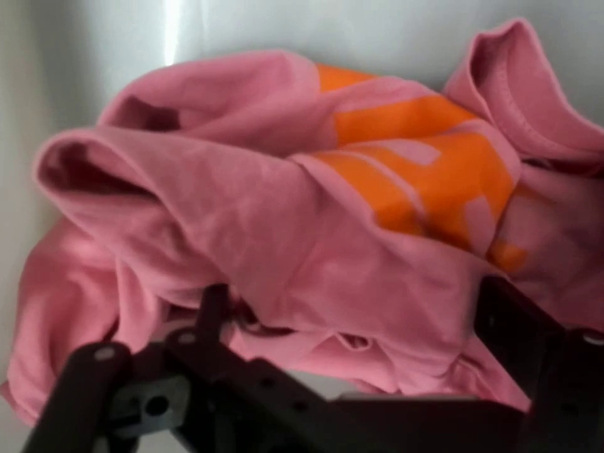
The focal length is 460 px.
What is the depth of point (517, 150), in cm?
14.2
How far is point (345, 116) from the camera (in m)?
0.147
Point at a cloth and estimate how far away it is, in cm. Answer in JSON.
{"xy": [323, 186], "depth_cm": 13.0}
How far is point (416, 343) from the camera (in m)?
0.141
